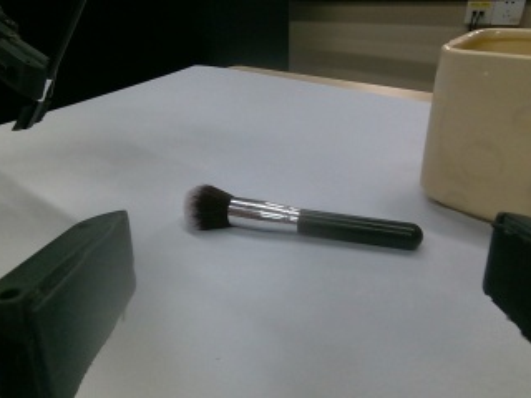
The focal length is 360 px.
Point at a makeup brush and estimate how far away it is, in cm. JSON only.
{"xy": [218, 211], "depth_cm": 25.4}
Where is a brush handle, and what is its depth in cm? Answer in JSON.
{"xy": [341, 228], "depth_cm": 23.5}
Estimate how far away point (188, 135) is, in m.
0.414
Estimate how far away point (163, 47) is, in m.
1.035
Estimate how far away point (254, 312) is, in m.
0.198
